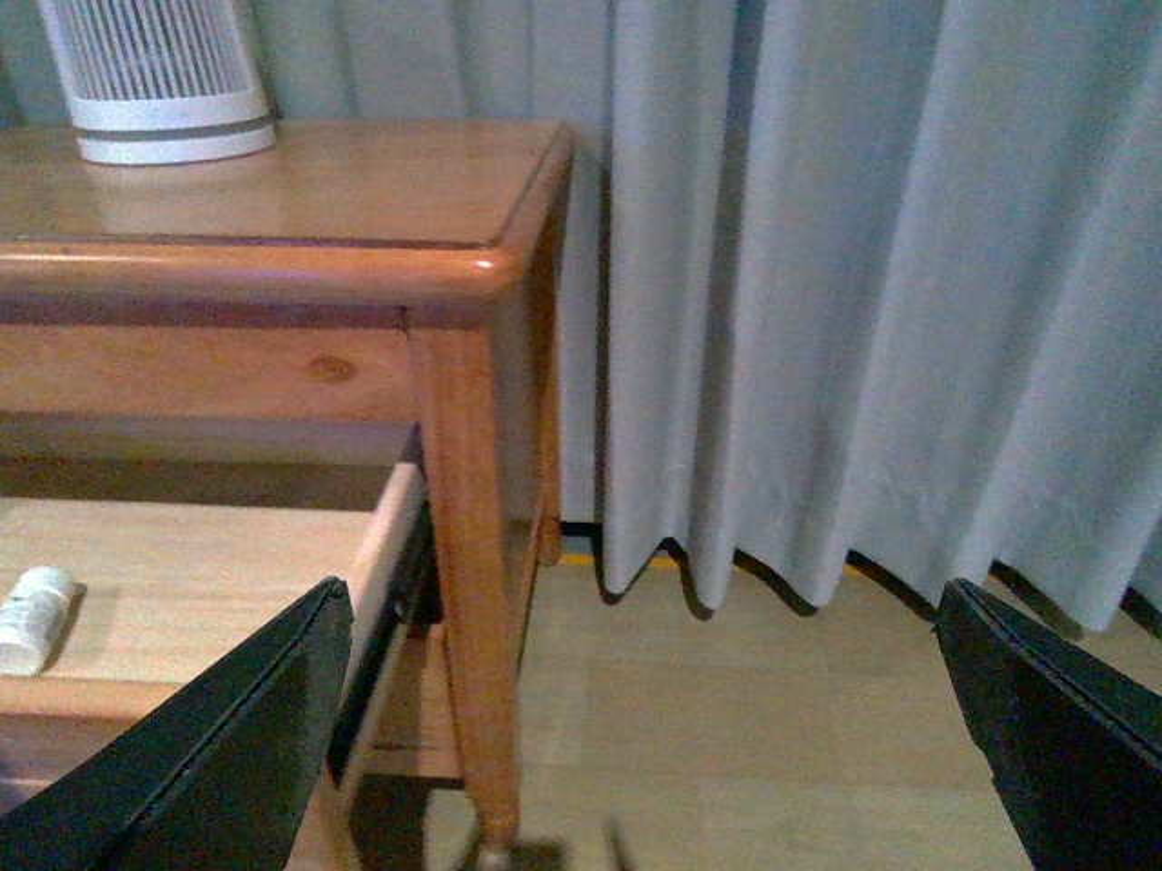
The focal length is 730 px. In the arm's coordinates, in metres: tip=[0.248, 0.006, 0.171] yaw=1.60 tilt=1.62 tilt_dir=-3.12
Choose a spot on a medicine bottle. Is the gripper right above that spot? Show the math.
Medicine bottle: pixel (33, 619)
Where the gripper would land: below the image
Error right in the image ≈ -0.272 m
Error up in the image ≈ 0.184 m
Image right, in the arm's axes = (cos(yaw), sin(yaw)) = (cos(1.60), sin(1.60)) = (-0.029, 1.000)
Image up, in the arm's axes = (-sin(yaw), cos(yaw)) = (-1.000, -0.029)
Move = error right · image right + error up · image up = -0.272 · (-0.029, 1.000) + 0.184 · (-1.000, -0.029) = (-0.176, -0.277) m
Target = tip + move = (0.248, 0.006) + (-0.176, -0.277) = (0.072, -0.271) m
Length of the move = √((-0.176)² + (-0.277)²) = 0.328 m
Lined up (within 0.02 m)? 0.328 ≥ 0.02, so no
